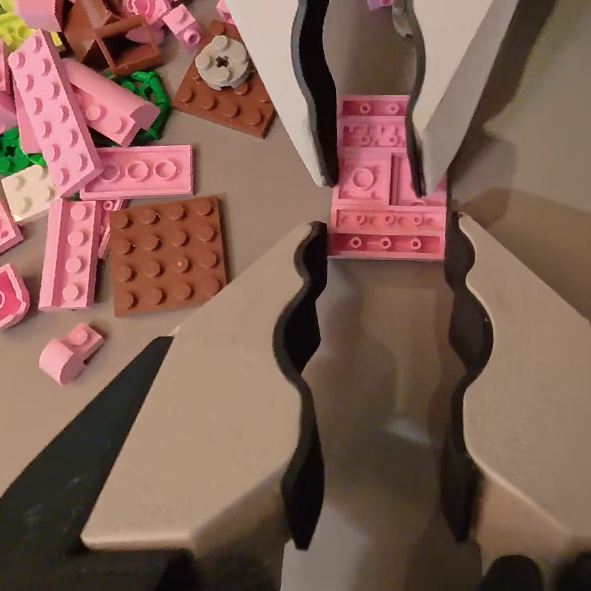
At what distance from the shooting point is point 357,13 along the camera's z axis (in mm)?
168

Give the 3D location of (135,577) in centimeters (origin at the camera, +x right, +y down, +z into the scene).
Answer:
(-1.7, 3.1, 6.4)

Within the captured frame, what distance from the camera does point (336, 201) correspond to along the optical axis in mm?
148

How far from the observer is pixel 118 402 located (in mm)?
87

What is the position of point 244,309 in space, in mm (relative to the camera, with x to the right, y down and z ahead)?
(-9, 2, 105)

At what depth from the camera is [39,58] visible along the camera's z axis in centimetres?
17.1

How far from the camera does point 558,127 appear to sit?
0.145m

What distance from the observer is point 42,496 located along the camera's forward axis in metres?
0.075

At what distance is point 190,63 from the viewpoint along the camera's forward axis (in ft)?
0.589

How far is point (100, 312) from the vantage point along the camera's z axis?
170 mm

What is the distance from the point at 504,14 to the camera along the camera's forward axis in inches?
4.06

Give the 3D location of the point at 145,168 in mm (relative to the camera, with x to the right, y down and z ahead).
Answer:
(-43, -39, 169)
